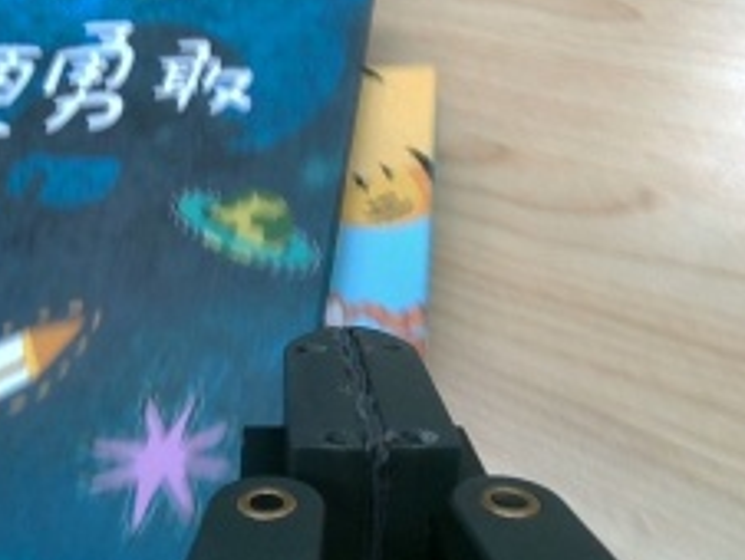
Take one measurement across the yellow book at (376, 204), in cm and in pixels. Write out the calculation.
Actual span ~ 1.7 cm
Edges: (343, 201), (429, 209)
Span in the image = sqrt((429 - 343)**2 + (209 - 201)**2) = 86 px
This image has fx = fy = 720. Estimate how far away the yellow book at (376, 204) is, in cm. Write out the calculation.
Depth = focal length * actual span / span in the image = 720 * 1.7 / 86 = 14.2 cm
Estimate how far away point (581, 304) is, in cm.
14.8
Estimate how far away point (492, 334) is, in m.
0.15
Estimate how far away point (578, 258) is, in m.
0.15
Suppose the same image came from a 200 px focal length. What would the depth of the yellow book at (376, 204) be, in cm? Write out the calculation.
Depth = focal length * actual span / span in the image = 200 * 1.7 / 86 = 4.0 cm
